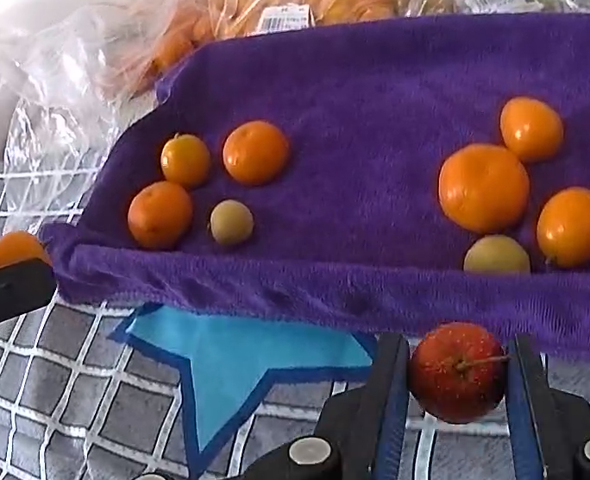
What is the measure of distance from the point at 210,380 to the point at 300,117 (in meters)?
0.185

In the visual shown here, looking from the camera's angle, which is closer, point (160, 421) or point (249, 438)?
point (249, 438)

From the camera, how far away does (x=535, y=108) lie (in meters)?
0.248

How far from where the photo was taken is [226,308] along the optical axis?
273 millimetres

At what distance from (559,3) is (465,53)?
0.075 metres

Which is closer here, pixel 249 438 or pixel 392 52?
pixel 249 438

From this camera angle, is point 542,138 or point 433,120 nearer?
point 542,138

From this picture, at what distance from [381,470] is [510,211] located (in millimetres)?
176

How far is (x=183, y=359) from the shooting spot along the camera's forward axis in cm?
27.5

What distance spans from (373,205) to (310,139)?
0.258 feet

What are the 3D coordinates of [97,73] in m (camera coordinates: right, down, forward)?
(-0.185, -0.140, 0.439)

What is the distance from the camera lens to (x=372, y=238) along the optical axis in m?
0.268

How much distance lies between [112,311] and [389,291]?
186mm

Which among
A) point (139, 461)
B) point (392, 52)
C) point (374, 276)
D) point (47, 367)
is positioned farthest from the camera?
point (392, 52)

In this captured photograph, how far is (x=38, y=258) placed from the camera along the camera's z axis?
192 millimetres

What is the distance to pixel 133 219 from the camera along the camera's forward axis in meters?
0.313

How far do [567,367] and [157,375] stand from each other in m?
0.203

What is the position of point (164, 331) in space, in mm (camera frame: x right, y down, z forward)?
(-75, 50, 291)

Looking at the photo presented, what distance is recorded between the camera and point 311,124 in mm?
346

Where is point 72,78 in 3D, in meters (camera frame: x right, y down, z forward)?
(-0.216, -0.140, 0.450)

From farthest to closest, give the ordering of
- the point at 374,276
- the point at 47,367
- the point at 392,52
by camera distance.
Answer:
the point at 392,52, the point at 47,367, the point at 374,276

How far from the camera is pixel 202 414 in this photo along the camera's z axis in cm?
25.0

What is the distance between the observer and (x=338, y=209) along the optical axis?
29.1cm
